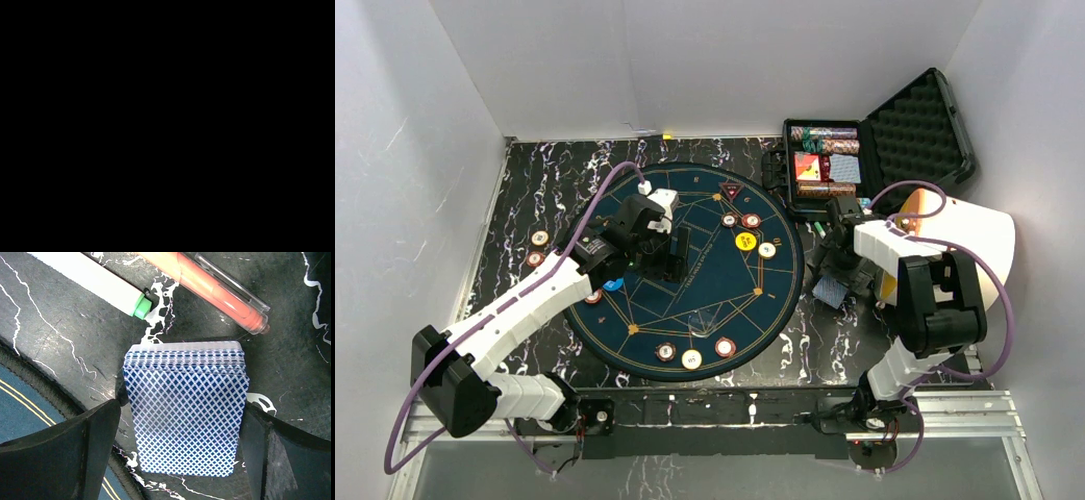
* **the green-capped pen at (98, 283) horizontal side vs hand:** left
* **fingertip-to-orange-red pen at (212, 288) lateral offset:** 1.9 centimeters right
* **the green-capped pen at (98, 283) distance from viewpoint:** 10.6 centimeters
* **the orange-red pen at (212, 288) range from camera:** 10.3 centimeters
